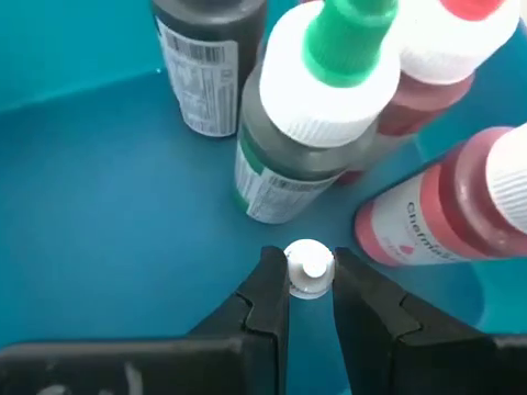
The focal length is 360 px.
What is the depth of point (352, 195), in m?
0.166
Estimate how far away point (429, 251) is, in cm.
11.2
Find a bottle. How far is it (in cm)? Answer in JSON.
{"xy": [523, 190], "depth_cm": 7.5}
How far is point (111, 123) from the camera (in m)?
0.159
